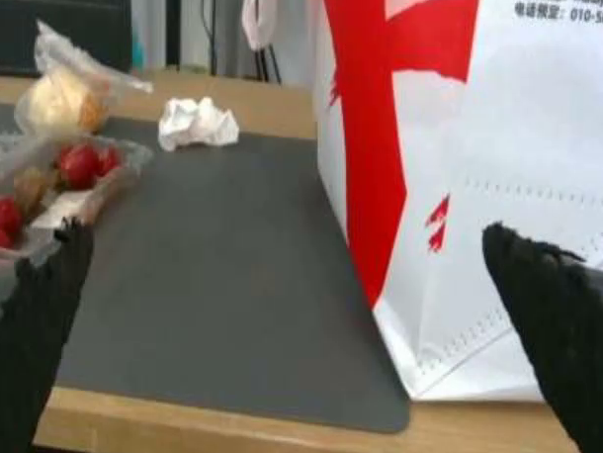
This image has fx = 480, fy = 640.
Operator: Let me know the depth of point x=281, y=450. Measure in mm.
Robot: The camera is 261 mm from point x=281, y=450.
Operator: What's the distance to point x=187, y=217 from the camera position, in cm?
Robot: It's about 41.8 cm away.
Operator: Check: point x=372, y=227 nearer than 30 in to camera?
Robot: yes
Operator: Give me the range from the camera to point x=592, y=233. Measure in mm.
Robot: The depth is 259 mm.
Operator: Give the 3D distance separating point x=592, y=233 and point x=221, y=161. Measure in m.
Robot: It comes to 0.359 m.
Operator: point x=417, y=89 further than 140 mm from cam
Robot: yes
